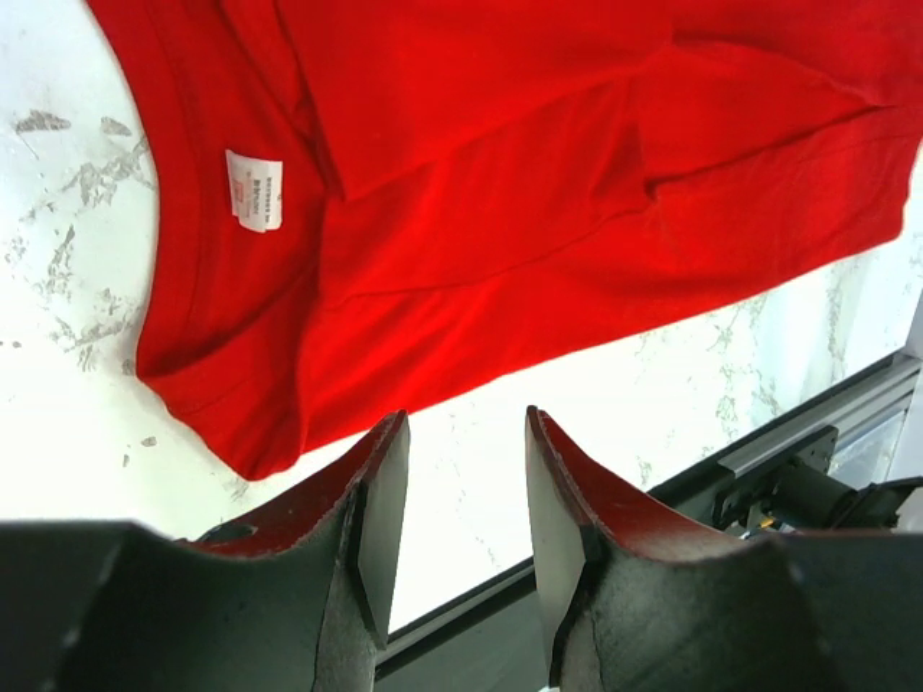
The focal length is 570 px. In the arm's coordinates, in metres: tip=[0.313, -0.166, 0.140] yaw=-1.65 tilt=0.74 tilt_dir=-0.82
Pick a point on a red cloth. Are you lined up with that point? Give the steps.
Red cloth: pixel (527, 180)
Going straight down, the gripper lands at: (329, 317)
Offset right in the image ≈ 0.111 m
Offset up in the image ≈ 0.049 m
Image right, in the arm's axes = (cos(yaw), sin(yaw)) = (cos(-1.65), sin(-1.65)) = (-0.079, -0.997)
Image up, in the arm's axes = (-sin(yaw), cos(yaw)) = (0.997, -0.079)
Move = offset right * image right + offset up * image up = 0.111 * (-0.079, -0.997) + 0.049 * (0.997, -0.079) = (0.040, -0.115) m
Goal = tip + move = (0.313, -0.166) + (0.040, -0.115) = (0.353, -0.281) m
Length of the move = sqrt(0.040^2 + (-0.115)^2) = 0.122 m
Lined up (within 0.02 m)? 0.122 >= 0.02, so no
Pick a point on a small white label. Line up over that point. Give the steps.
Small white label: pixel (254, 179)
Going straight down, the gripper lands at: (329, 317)
Offset right in the image ≈ -0.023 m
Offset up in the image ≈ 0.056 m
Image right, in the arm's axes = (cos(yaw), sin(yaw)) = (cos(-1.65), sin(-1.65)) = (-0.079, -0.997)
Image up, in the arm's axes = (-sin(yaw), cos(yaw)) = (0.997, -0.079)
Move = offset right * image right + offset up * image up = -0.023 * (-0.079, -0.997) + 0.056 * (0.997, -0.079) = (0.058, 0.019) m
Goal = tip + move = (0.313, -0.166) + (0.058, 0.019) = (0.371, -0.147) m
Length of the move = sqrt(0.058^2 + 0.019^2) = 0.061 m
Lined up to begin with (within 0.02 m)? 0.061 >= 0.02, so no
